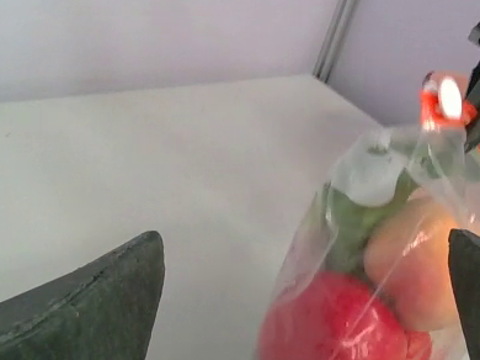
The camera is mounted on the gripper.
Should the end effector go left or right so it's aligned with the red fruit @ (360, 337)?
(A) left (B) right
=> (B)
